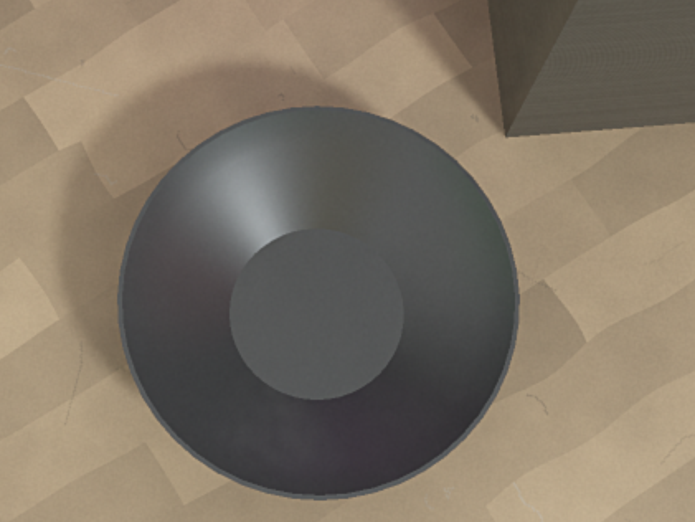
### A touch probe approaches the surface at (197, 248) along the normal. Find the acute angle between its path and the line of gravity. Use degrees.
39

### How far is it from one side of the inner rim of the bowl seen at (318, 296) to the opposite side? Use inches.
4.5

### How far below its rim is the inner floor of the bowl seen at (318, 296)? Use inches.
1.0

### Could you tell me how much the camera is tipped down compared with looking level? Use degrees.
76

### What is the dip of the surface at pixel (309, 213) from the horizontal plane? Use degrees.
37

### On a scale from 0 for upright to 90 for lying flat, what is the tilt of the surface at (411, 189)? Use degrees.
50

